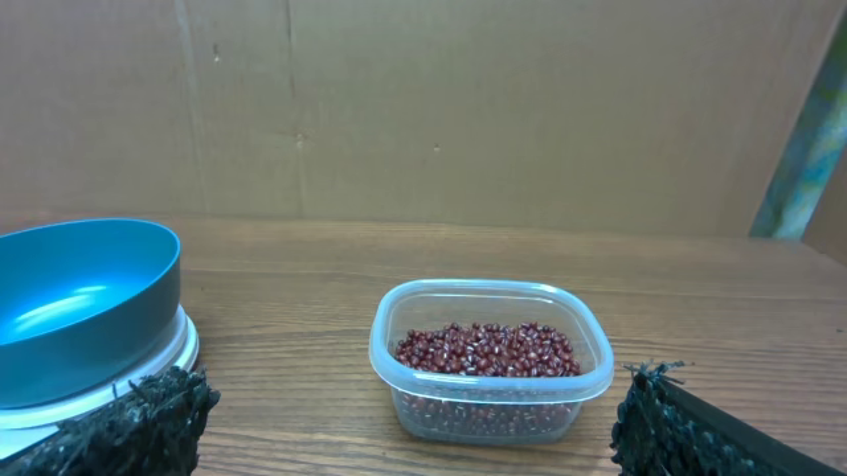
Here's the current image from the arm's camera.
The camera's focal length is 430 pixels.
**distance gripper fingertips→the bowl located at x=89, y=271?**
Estimated at 39.2 cm.

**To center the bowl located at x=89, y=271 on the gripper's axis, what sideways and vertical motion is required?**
Move the gripper 28.6 cm left and 10.8 cm down.

